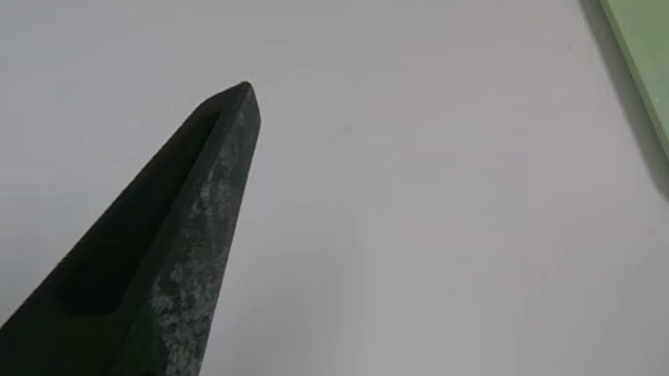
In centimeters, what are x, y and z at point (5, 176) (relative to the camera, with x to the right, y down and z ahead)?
(-14.5, -0.6, 33.6)

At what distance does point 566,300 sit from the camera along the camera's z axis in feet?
0.94

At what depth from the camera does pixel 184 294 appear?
0.307 ft

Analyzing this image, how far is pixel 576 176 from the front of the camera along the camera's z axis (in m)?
0.31

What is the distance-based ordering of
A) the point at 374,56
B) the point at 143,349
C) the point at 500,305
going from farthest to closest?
1. the point at 374,56
2. the point at 500,305
3. the point at 143,349

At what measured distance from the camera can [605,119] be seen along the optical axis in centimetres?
31.8

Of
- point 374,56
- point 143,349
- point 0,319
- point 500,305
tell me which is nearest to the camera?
point 143,349

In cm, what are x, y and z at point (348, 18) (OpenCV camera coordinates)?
(0.8, -8.9, 35.5)

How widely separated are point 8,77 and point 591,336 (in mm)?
300

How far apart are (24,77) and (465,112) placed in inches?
8.47

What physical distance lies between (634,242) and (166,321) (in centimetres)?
25.7

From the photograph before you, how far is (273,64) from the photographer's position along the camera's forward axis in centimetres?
34.8

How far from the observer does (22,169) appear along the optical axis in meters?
0.34

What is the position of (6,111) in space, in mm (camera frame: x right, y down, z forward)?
(-152, -38, 350)

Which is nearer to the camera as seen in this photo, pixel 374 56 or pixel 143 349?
pixel 143 349

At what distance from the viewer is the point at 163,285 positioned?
86mm

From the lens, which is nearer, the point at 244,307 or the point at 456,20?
the point at 244,307

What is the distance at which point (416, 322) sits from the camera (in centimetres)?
29.0

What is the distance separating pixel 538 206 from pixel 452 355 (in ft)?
0.26

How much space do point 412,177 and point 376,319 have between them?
6.7 cm

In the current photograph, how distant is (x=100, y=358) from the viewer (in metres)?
0.07

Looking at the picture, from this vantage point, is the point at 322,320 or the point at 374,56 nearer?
the point at 322,320

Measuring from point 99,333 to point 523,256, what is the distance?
0.24 m
